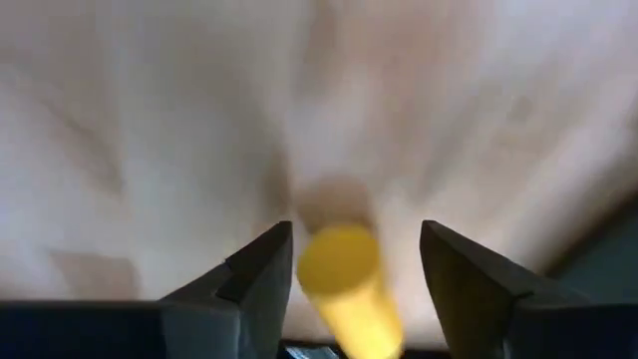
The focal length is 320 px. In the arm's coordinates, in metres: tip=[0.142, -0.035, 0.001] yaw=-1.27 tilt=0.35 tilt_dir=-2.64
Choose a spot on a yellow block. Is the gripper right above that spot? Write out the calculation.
Yellow block: at (343, 274)
Going straight down, the gripper lands at: (354, 236)
Gap right in the image ≈ -0.005 m
Gap up in the image ≈ -0.006 m
Image right, in the arm's axes = (cos(yaw), sin(yaw)) = (cos(-1.27), sin(-1.27)) = (0.296, -0.955)
Image up, in the arm's axes = (-sin(yaw), cos(yaw)) = (0.955, 0.296)
Move = gap right × image right + gap up × image up = -0.005 × (0.296, -0.955) + (-0.006) × (0.955, 0.296) = (-0.007, 0.003) m
Goal = tip + move = (0.142, -0.035) + (-0.007, 0.003) = (0.135, -0.032) m
Distance to move = √((-0.007)² + 0.003²) = 0.008 m
Lined up (within 0.02 m)? 0.008 < 0.02, so yes
